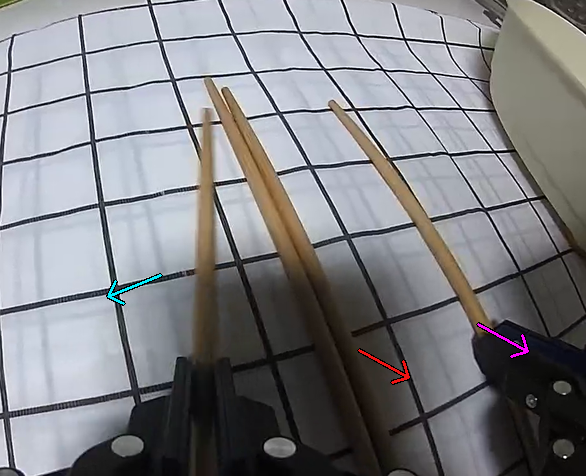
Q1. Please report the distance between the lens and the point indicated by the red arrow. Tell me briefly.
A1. It's about 13.9 cm away.

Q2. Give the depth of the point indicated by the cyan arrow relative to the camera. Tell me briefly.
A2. Depth: 12.9 cm.

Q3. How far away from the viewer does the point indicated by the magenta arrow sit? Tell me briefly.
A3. 12.7 cm or so.

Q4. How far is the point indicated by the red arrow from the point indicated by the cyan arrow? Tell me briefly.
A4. Approximately 11.5 cm.

